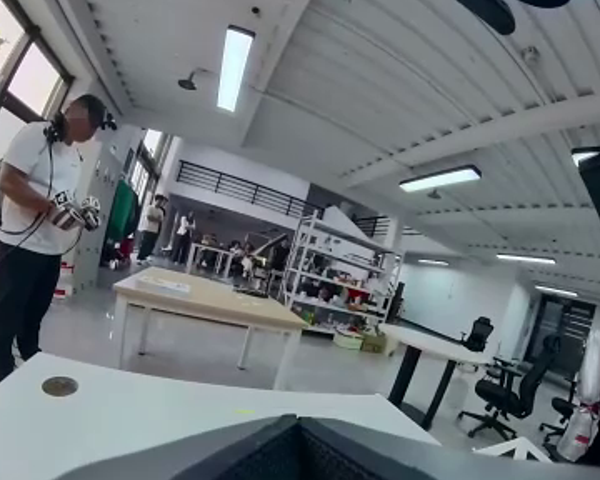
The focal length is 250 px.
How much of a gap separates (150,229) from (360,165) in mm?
4268

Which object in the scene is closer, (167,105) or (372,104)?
(372,104)

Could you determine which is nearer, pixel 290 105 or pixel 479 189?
pixel 290 105

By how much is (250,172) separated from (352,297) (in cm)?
344.9

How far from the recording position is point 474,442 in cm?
153.0

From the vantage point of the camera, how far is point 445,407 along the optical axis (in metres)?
2.189

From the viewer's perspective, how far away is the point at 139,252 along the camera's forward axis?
4879 mm

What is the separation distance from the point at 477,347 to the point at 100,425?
20.255ft

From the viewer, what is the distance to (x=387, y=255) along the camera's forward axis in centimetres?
442.8

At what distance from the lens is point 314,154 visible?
403.9 cm

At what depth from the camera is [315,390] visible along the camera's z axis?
6.595ft

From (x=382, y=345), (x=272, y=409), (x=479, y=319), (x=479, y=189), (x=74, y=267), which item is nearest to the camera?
(x=272, y=409)

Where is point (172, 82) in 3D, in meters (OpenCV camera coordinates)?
(-1.526, -2.018, 2.792)

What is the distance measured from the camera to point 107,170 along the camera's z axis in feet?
8.677

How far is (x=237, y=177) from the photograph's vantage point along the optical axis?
551.5 centimetres

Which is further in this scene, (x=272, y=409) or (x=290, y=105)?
(x=290, y=105)

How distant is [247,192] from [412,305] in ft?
14.754

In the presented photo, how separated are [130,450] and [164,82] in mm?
3754

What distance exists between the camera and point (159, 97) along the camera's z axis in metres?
3.154

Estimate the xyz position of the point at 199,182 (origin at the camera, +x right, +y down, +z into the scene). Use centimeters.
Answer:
(-218.5, -131.6, 538.0)

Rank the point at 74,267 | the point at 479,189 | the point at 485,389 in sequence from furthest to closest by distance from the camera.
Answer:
the point at 479,189
the point at 74,267
the point at 485,389

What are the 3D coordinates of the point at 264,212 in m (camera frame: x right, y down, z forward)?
(-0.805, -0.633, 5.736)

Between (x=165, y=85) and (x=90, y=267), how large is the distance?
2.492 m
